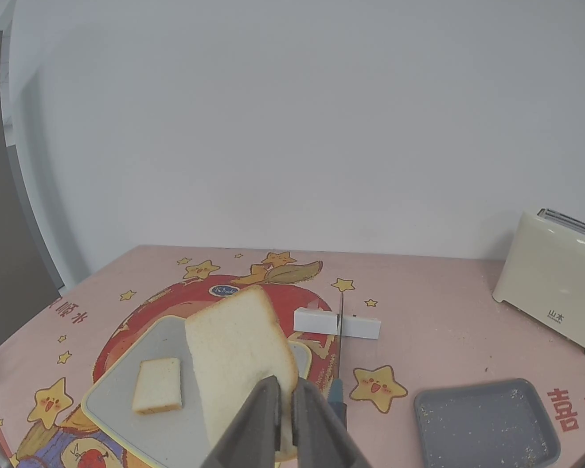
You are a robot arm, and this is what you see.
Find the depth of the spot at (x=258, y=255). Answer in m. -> ~0.535 m
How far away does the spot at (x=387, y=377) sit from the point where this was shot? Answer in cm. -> ~22.1 cm
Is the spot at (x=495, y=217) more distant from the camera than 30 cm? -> yep
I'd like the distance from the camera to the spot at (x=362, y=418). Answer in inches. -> ~7.0 in
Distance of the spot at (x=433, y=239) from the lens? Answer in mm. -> ~458 mm
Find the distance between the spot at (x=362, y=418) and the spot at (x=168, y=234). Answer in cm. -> ~64.6 cm
